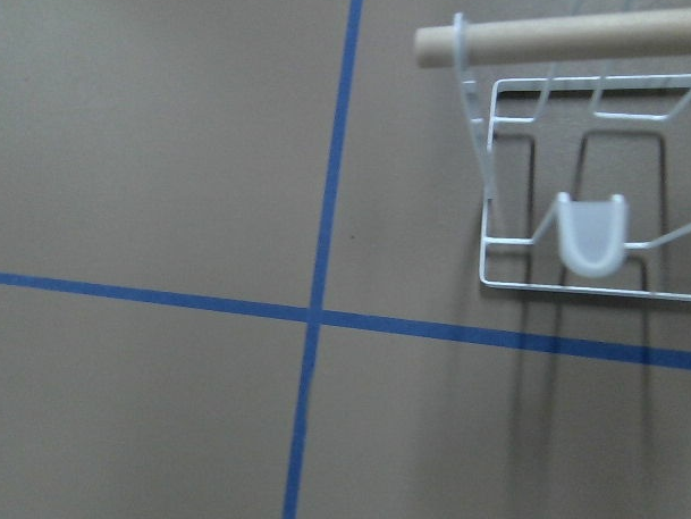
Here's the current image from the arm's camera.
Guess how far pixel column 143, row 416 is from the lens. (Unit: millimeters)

396 millimeters

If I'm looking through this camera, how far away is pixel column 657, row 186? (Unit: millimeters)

300 millimeters

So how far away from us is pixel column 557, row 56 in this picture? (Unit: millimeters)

177 millimeters

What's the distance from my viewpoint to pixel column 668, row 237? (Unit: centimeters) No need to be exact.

29 centimeters

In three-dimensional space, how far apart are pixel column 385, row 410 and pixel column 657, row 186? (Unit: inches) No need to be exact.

8 inches

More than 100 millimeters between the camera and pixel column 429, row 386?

Yes

